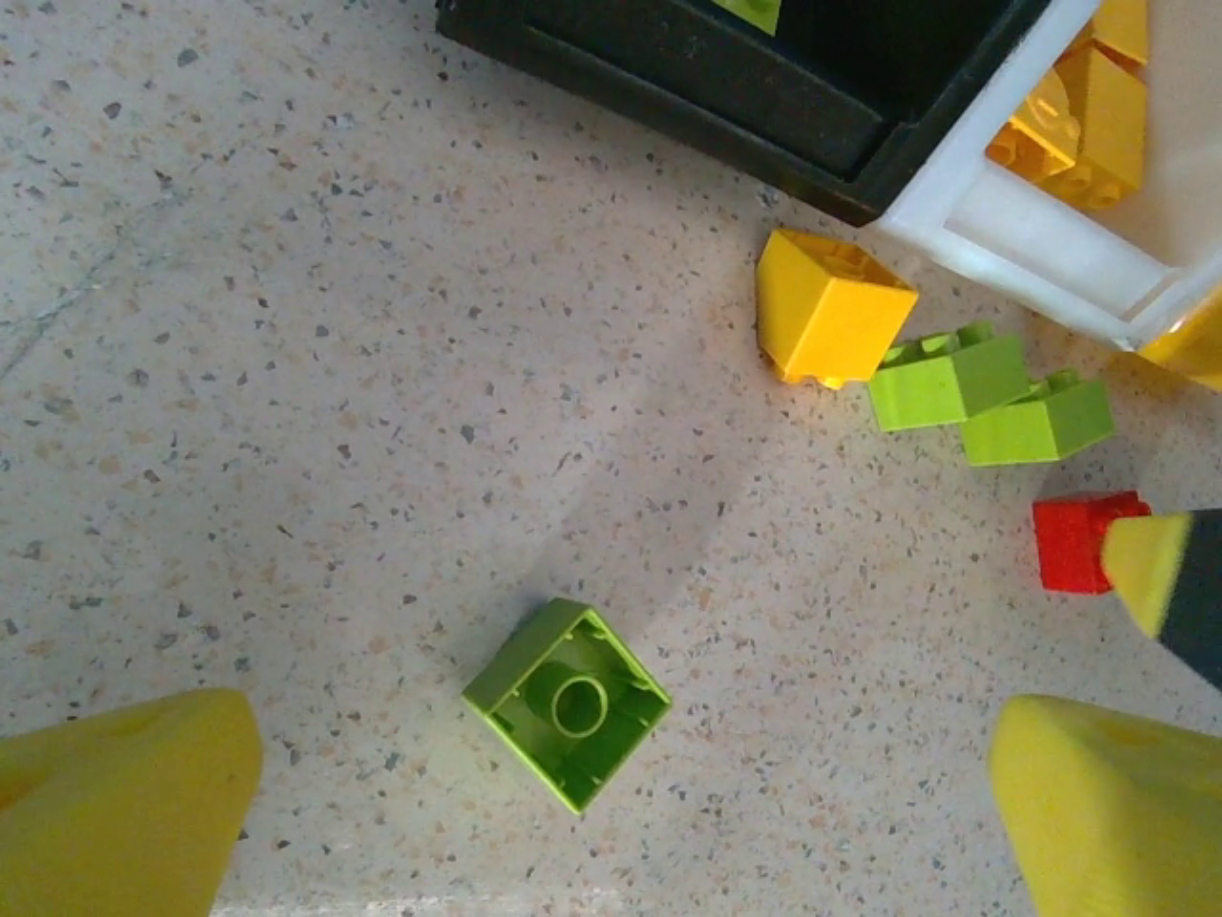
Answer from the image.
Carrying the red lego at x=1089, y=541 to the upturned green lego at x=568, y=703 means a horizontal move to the left in the frame.
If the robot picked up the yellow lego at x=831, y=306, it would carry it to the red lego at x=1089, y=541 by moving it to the right in the frame.
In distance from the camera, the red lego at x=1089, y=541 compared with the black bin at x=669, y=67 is farther.
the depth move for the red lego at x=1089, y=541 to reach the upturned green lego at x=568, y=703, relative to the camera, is closer
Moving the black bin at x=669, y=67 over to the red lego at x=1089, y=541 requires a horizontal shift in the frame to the right.
